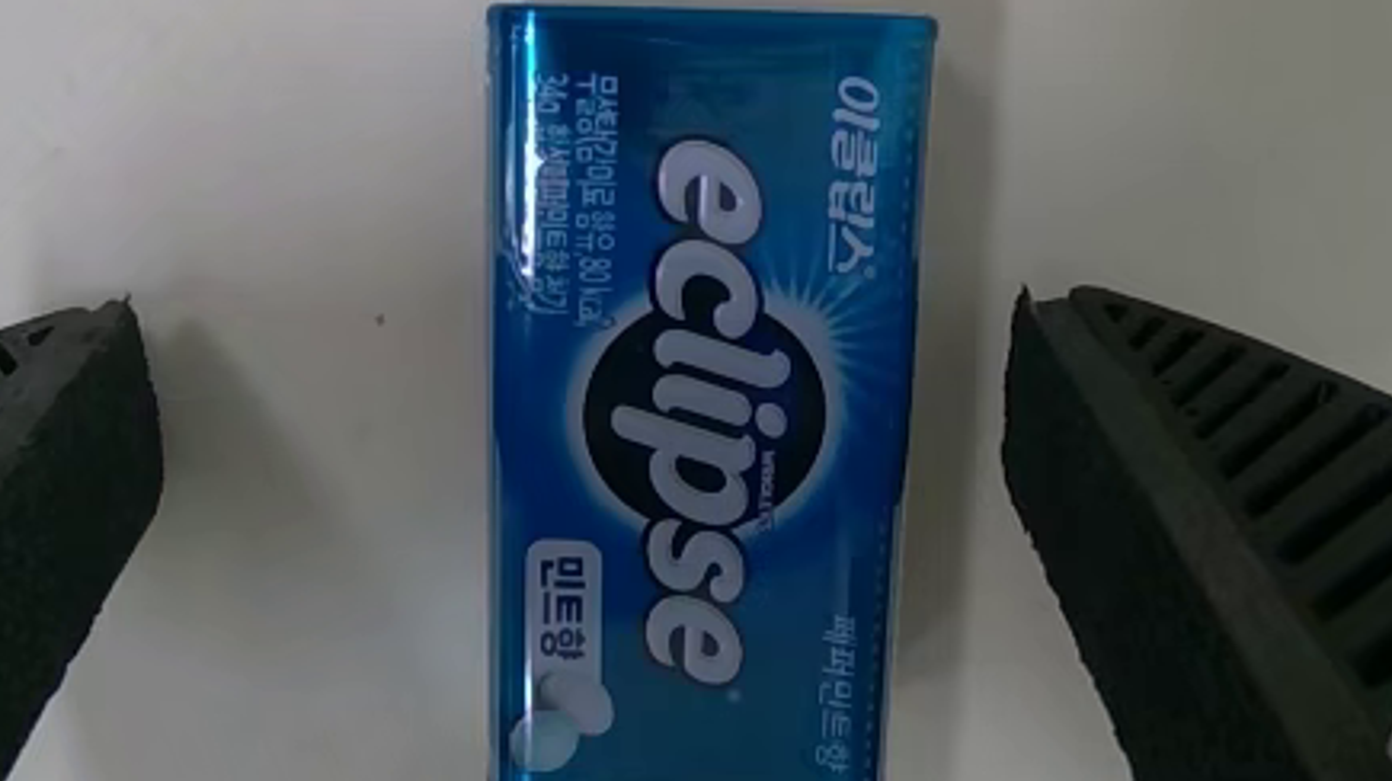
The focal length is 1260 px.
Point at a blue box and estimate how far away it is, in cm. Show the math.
Location: (708, 171)
Edge pixels: (494, 417), (907, 417)
Apparent size = 907 − 494 = 413 px
Physical size ≈ 3.7 cm
Depth = focal length × physical size ÷ apparent size = 1260 × 3.7 ÷ 413 = 11.3 cm
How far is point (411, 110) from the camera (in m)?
0.124
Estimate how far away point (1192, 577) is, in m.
0.077
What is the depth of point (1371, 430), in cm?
8.8
